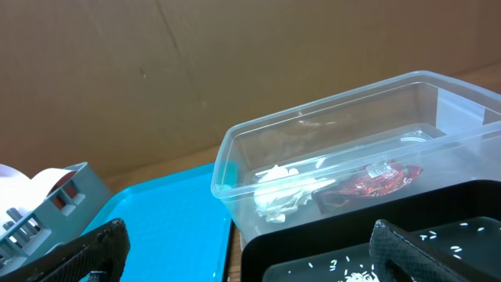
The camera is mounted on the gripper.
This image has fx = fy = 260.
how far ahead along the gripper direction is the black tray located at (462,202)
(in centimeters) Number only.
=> 13.6
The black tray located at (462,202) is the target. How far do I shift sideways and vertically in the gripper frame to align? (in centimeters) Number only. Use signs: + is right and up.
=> 21.6, -9.3
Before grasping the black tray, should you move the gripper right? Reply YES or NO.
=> YES
